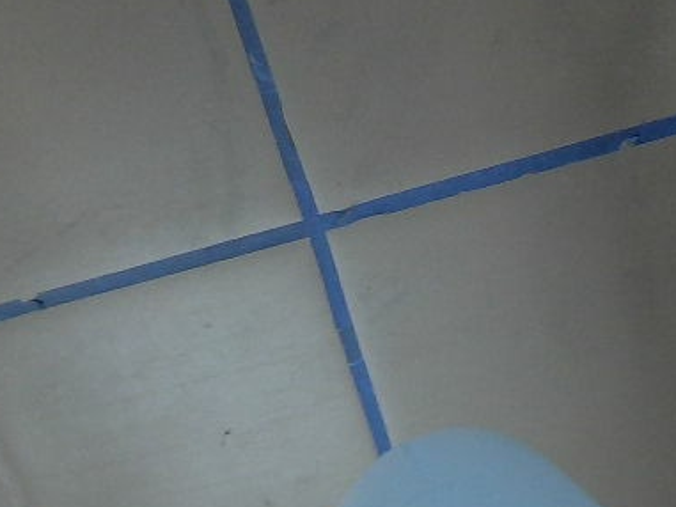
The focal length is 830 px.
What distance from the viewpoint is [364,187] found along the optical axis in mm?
463

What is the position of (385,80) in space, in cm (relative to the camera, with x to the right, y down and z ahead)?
(2.6, -9.2, 44.8)

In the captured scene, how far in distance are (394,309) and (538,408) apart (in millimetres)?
103

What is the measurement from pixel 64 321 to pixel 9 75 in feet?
0.477

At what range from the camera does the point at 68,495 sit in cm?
55.3

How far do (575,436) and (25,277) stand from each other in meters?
0.343

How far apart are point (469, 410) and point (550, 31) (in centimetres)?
21.8

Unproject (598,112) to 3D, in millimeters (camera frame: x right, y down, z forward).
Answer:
(137, -74, 427)

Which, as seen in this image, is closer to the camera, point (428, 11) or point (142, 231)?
point (428, 11)

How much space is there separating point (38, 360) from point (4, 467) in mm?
83

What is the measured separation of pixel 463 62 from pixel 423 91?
2.6 cm

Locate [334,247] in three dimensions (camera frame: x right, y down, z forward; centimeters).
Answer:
(-0.2, -0.3, 47.5)

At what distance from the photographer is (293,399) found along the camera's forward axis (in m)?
0.503

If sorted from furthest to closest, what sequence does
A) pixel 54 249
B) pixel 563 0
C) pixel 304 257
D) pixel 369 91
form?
pixel 54 249 → pixel 304 257 → pixel 369 91 → pixel 563 0

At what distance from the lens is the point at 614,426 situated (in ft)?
1.518

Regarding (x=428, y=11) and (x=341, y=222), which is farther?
(x=341, y=222)

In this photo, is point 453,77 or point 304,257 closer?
point 453,77

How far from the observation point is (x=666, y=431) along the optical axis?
1.499ft

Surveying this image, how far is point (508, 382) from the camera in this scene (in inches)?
18.53

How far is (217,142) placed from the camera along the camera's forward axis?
47.6 cm

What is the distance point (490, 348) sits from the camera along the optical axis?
468mm

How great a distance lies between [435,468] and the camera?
0.553 ft

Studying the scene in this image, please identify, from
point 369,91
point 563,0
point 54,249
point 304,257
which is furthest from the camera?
point 54,249
